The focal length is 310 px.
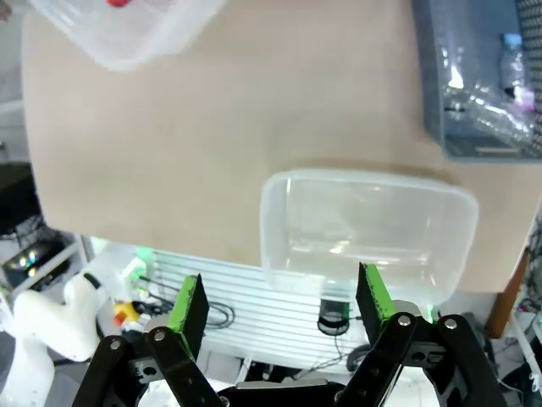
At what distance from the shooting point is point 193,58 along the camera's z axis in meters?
0.477

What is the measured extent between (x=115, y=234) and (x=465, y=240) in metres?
0.718

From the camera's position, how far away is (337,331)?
0.711 m

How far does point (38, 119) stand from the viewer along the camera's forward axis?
0.595 meters

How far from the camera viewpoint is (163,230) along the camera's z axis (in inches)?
24.94

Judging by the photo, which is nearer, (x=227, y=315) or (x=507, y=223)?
(x=507, y=223)

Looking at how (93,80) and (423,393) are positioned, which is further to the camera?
(93,80)

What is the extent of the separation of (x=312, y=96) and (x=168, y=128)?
0.871 ft

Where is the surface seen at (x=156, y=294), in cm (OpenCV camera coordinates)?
(-36.3, 26.8, 90.7)

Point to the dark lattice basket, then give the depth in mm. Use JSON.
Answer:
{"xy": [479, 144], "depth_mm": 380}

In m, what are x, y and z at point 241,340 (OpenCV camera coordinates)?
(-0.093, 0.415, 0.922)

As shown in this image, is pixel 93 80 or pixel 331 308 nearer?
pixel 93 80

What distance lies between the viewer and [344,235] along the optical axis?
0.550m

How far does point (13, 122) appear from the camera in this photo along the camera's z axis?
1619mm

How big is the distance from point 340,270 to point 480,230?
0.287 meters

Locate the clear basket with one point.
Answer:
[275,254]

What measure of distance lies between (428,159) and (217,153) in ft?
1.196

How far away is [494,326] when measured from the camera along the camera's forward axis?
1.509 metres

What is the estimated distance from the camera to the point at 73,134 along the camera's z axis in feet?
1.929
